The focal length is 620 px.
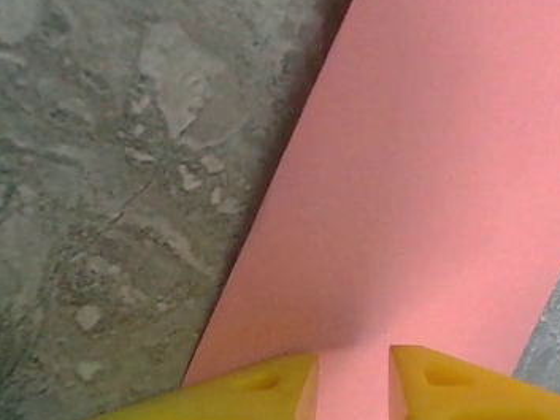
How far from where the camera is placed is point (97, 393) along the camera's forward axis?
7.2 centimetres

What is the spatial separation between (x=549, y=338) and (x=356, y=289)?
90mm

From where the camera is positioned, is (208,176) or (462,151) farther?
(462,151)

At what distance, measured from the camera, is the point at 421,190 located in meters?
0.089

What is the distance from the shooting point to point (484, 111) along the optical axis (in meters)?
0.090

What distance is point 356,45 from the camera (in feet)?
0.228

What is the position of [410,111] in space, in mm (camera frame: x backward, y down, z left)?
(-80, -13, -17)

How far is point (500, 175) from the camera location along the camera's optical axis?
0.332ft

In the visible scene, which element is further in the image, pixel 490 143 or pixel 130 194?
pixel 490 143

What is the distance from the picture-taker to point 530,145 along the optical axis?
0.337ft

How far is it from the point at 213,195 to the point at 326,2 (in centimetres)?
2.4

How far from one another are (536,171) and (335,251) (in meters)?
0.047

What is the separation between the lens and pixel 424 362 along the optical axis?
0.272ft

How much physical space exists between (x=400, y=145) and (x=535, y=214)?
0.159 feet

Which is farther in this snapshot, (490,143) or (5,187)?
(490,143)

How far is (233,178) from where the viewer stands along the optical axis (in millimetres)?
69

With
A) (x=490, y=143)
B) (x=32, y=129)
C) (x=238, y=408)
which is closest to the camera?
(x=32, y=129)

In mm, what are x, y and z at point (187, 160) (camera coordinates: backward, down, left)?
(-64, -5, 9)

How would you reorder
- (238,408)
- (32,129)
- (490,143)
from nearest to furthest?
(32,129) < (238,408) < (490,143)

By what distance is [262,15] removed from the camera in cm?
6.1

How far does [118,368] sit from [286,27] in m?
0.041

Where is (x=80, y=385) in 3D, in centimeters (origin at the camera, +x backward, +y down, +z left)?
(-7.0, 1.8, 2.1)
